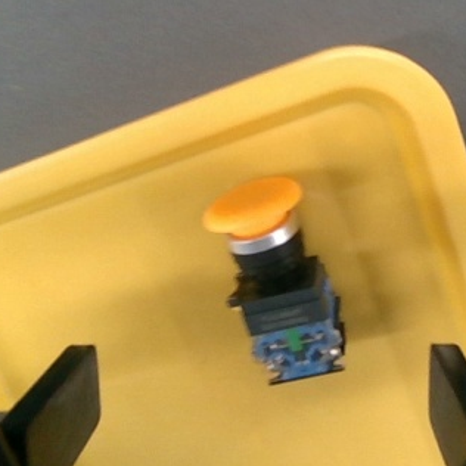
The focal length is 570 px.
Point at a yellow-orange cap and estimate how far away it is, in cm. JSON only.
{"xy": [254, 207], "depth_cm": 21.7}
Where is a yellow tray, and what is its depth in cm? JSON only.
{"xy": [77, 247], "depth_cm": 25.6}
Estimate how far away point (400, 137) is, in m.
0.225
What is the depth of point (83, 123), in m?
0.242
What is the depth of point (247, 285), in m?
0.232
